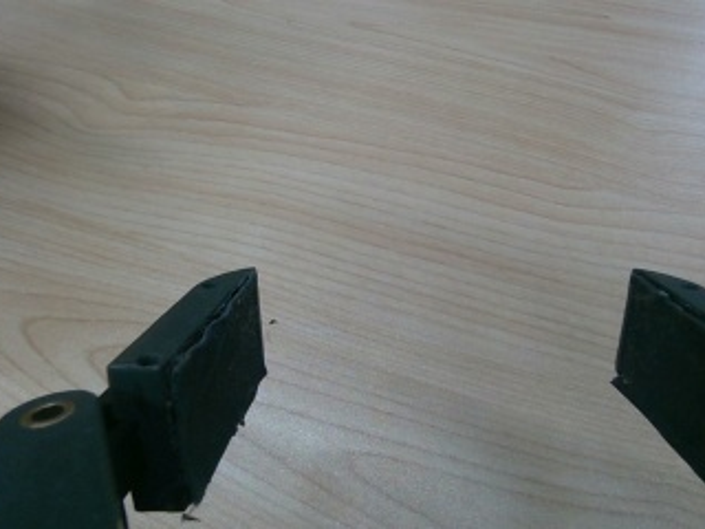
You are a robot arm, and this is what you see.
Prompt: Please compare point (388, 146) and point (324, 355) and say which is nearer to the camera.
Response: Point (324, 355), it seems.

Prompt: Quick one: point (355, 210) or point (109, 58), which is farther out from the camera?
Response: Point (109, 58), by depth.

Prompt: Find out if point (377, 494) is farther than 50 millimeters from the camera
Response: Yes

Prompt: Calculate the distance from point (388, 146) to point (91, 104). (in millimetres) No need to be exact.
Response: Somewhere around 148 millimeters.

Prompt: Depth estimate for point (91, 104), please. (in millimetres) No need to be exact.
Response: About 243 millimeters.

Prompt: distance camera point (221, 252)
(in millimetres) No need to be exact.
Response: 178 millimeters, roughly.

